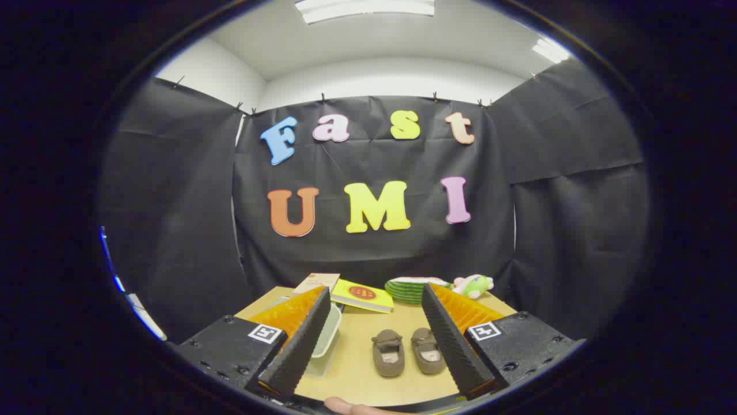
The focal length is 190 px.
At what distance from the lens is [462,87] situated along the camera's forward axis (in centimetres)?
119.0

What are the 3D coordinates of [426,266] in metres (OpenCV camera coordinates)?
(0.298, 0.368, 0.978)

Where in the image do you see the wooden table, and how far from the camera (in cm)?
(357, 340), 47.8 cm

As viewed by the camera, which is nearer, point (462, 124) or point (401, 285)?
point (401, 285)

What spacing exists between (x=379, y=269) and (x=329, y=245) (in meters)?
0.317

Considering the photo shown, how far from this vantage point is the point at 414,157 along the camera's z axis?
3.520 feet

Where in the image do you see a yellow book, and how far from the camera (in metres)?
(363,295), 0.717 metres

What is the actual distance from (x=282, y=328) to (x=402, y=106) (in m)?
1.416

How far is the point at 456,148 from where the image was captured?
3.462ft

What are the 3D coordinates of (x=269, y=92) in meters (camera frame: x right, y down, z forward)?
(-1.101, -1.415, 1.308)

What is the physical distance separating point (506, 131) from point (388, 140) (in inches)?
34.26

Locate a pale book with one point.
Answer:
(316, 283)

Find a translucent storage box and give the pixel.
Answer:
[327, 340]

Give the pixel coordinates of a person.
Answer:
(351, 408)

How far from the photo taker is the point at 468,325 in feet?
0.240

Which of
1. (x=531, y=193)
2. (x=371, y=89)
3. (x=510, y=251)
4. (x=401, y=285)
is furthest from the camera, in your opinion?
(x=371, y=89)

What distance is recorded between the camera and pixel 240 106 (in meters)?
1.053

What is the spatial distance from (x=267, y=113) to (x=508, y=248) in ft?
7.016

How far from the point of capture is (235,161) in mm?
1008

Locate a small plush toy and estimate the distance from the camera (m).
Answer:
(473, 285), 0.644 m

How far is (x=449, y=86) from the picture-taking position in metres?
1.194

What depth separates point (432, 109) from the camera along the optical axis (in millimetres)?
1118

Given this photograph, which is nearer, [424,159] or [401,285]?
[401,285]
